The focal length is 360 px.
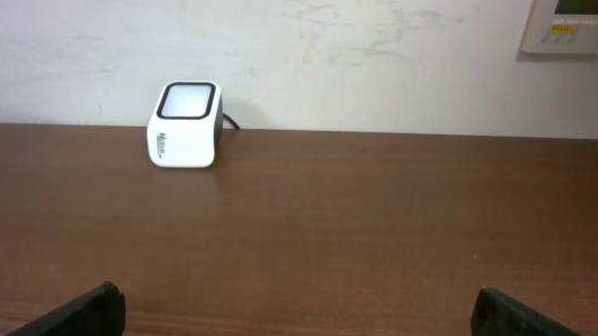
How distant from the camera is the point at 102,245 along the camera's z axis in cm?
36.4

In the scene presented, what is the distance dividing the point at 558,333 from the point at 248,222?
0.352 meters

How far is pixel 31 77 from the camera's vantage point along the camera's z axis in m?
0.606

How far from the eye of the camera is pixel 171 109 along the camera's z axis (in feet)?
1.671

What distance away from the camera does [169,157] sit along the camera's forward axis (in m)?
0.496

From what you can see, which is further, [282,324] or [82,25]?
[82,25]

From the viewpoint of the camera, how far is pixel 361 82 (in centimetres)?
60.0

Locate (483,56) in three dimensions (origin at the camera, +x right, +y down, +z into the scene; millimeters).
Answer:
(293, -177, 577)

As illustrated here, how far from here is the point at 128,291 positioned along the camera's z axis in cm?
31.2

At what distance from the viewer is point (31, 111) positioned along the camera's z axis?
0.634 metres

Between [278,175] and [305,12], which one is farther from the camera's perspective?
[305,12]

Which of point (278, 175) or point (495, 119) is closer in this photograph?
point (278, 175)

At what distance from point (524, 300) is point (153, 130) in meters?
0.456

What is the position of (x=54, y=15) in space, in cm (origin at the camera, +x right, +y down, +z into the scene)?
(-37.9, -23.7, 55.8)

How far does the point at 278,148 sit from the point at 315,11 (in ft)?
0.703

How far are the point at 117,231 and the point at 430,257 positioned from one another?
32.6cm

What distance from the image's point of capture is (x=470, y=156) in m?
0.564

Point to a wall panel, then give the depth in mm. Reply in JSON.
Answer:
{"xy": [591, 10], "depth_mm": 542}
